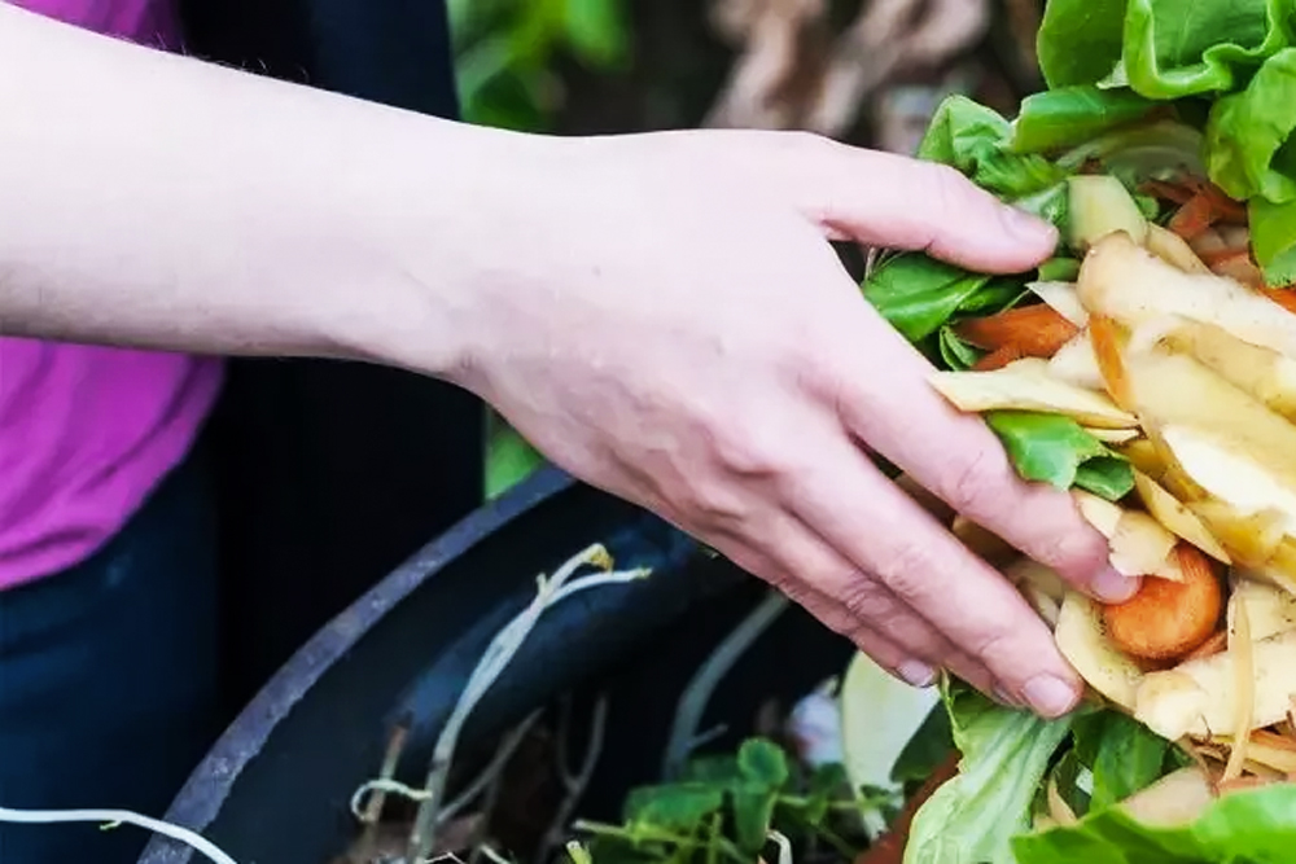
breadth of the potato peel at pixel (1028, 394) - 1.3cm
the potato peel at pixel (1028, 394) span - 5.0cm
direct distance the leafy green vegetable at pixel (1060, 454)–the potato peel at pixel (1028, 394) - 1.7cm
